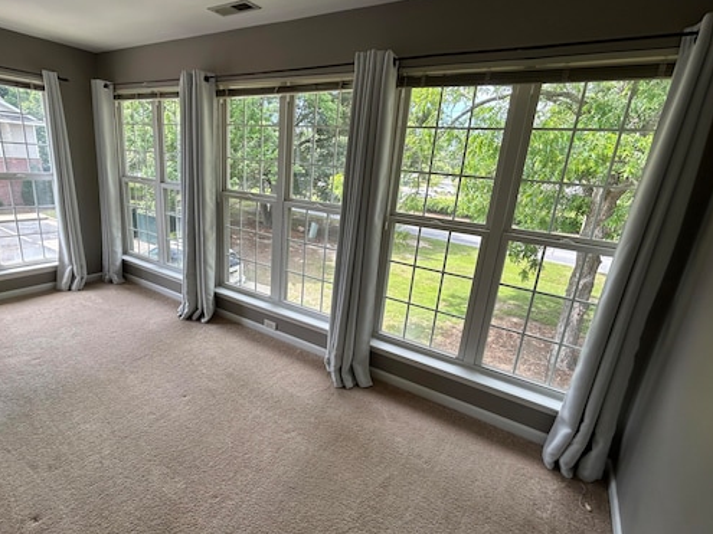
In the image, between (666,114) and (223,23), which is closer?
(666,114)

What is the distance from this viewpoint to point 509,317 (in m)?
2.29

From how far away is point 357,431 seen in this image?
2.12m

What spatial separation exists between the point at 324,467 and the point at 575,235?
1.77 m

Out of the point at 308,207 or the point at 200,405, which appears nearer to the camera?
the point at 200,405

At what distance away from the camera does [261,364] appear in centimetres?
263

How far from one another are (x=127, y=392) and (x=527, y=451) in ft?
7.92

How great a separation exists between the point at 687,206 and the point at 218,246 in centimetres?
309

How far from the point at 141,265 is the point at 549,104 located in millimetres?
3869

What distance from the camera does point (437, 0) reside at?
2.03m

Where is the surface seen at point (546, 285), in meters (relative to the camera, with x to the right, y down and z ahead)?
(1.04, 0.11, 2.16)

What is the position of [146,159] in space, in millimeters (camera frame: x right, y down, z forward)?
(-2184, -1111, 3537)

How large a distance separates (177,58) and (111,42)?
0.77 m

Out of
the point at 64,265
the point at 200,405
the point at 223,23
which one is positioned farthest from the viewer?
the point at 64,265

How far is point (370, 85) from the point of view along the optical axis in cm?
216

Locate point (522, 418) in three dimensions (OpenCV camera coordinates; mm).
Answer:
(939, 881, 2225)

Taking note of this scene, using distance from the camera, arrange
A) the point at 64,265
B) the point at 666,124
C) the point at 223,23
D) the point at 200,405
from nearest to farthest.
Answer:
the point at 666,124, the point at 200,405, the point at 223,23, the point at 64,265

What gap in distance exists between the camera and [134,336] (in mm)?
2799

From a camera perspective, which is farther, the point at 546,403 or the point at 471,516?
the point at 546,403

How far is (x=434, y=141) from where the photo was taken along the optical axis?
2262 mm

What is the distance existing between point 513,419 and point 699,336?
1054 mm

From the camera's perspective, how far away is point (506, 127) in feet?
6.81

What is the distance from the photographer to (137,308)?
3.29 m
